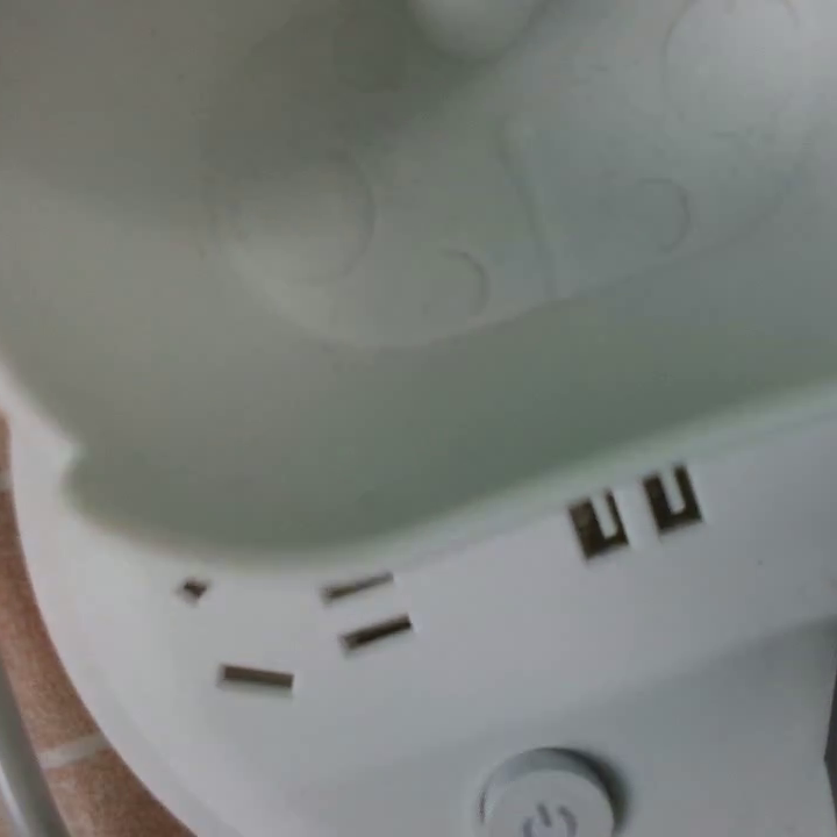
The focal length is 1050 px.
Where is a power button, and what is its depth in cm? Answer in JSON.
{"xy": [546, 803], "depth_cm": 12.2}
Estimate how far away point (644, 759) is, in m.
0.12
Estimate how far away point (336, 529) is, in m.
0.06
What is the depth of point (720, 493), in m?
0.12
